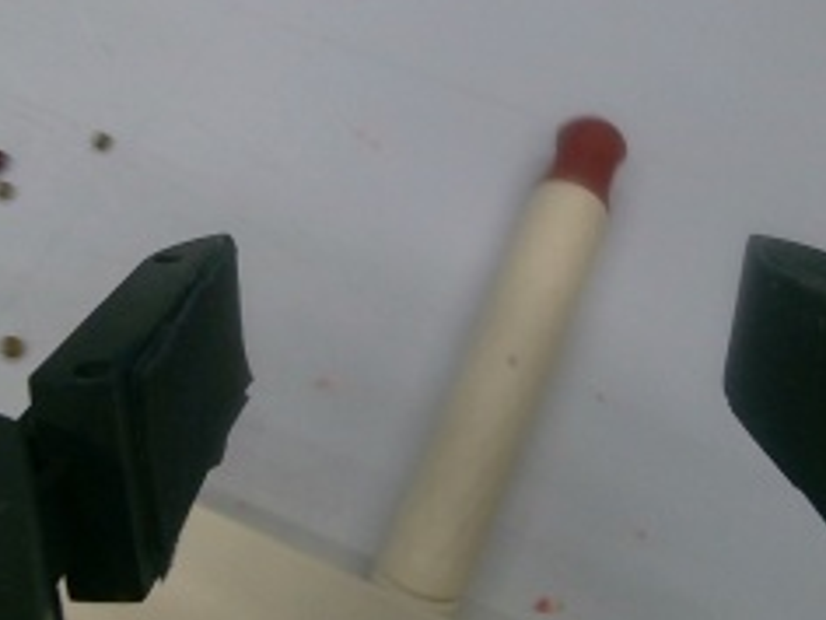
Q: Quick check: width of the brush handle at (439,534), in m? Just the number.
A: 0.022
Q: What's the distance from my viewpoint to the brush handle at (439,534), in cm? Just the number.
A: 18.0
